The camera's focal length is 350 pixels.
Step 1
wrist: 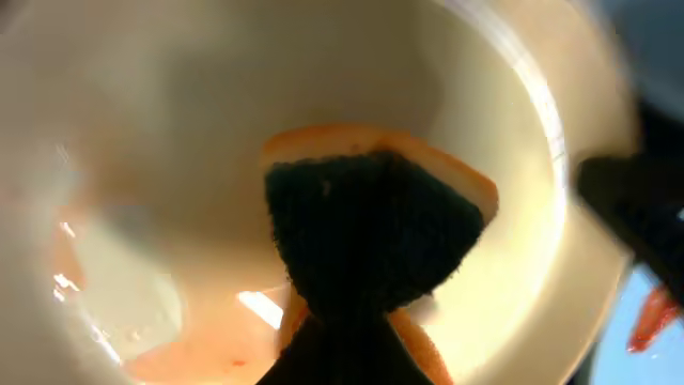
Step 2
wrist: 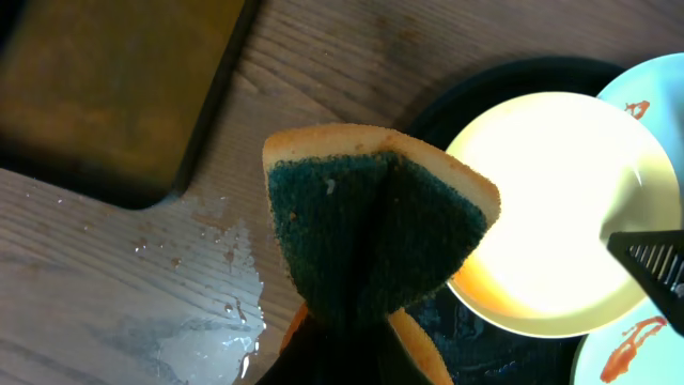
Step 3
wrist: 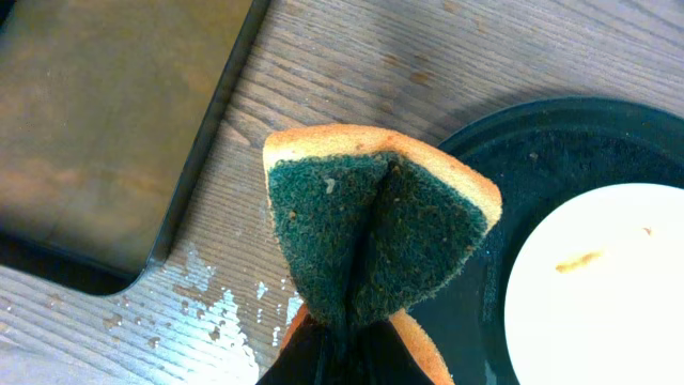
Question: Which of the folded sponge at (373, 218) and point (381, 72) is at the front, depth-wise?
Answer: the folded sponge at (373, 218)

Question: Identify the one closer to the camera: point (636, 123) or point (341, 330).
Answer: point (341, 330)

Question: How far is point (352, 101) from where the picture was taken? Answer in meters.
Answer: approximately 0.263 meters

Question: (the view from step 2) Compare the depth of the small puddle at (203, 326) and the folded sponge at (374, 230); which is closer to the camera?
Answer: the folded sponge

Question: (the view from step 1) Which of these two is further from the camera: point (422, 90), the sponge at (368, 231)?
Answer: point (422, 90)

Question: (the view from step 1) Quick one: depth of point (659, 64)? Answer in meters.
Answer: approximately 0.118 meters

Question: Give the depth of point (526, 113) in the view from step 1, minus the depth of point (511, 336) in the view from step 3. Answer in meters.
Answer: -0.135 meters

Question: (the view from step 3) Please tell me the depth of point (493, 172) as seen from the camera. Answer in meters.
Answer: approximately 0.257 meters

